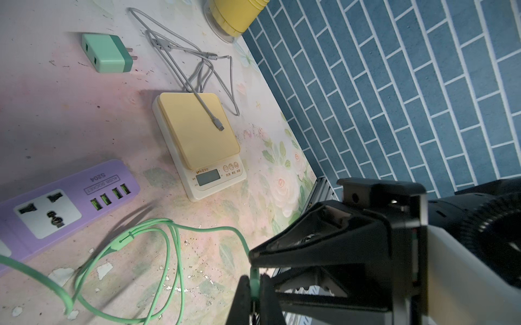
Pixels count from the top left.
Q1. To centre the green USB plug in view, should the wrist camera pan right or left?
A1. left

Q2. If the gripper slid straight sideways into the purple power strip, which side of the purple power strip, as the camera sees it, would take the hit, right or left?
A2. right

